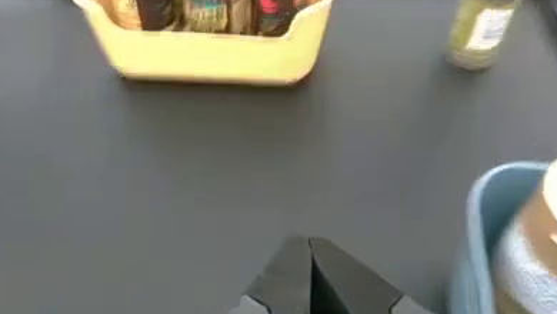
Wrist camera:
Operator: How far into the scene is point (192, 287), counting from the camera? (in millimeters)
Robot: 272 mm
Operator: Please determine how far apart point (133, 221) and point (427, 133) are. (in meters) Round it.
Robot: 0.23 m
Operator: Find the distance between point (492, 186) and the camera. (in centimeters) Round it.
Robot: 23 cm
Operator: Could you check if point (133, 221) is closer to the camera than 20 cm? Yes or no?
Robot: no
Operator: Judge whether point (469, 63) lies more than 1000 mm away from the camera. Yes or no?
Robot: no
